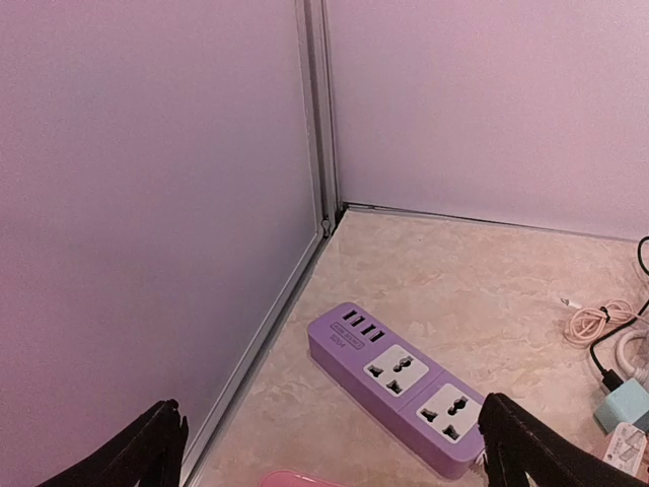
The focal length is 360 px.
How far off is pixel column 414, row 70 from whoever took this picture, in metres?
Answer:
0.387 metres
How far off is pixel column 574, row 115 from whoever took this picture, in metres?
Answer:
0.345 metres
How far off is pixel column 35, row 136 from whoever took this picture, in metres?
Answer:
0.123 metres
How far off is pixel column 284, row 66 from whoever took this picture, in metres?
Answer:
0.357 metres
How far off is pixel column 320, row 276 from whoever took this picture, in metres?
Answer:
0.369 metres
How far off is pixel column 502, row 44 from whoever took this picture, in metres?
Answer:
0.334 metres
